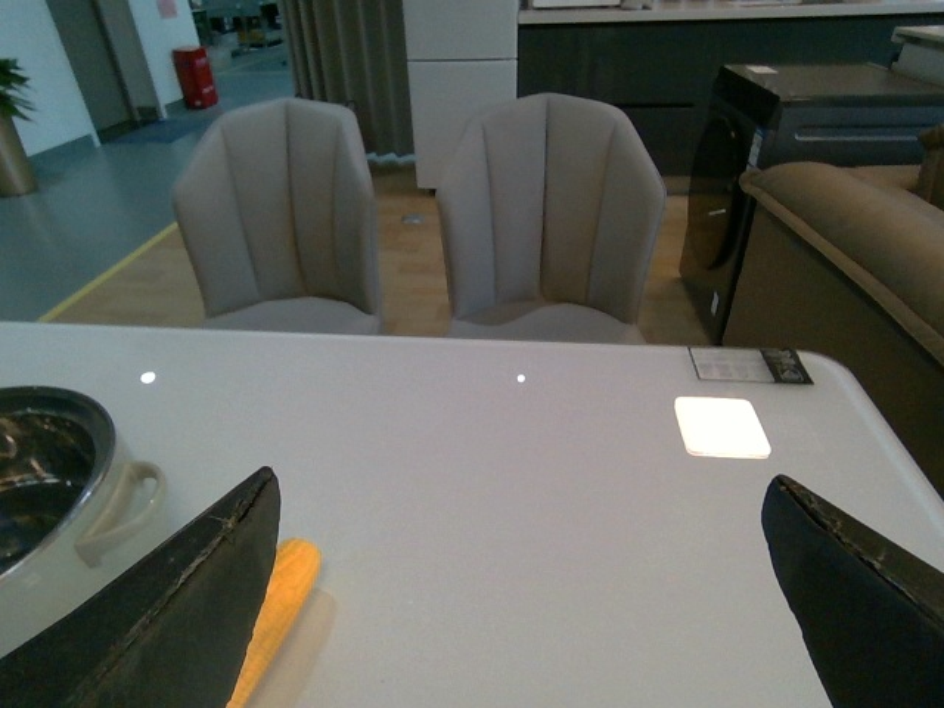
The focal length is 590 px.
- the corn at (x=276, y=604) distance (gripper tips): 38.6 centimetres.
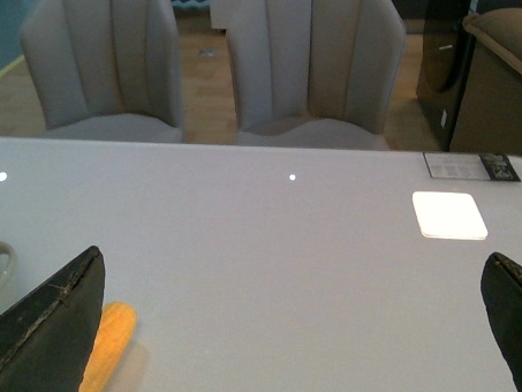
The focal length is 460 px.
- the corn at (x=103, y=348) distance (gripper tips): 38.8 centimetres.
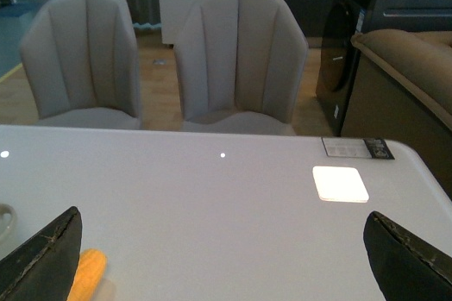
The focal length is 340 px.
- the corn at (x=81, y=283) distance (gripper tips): 38.4 centimetres.
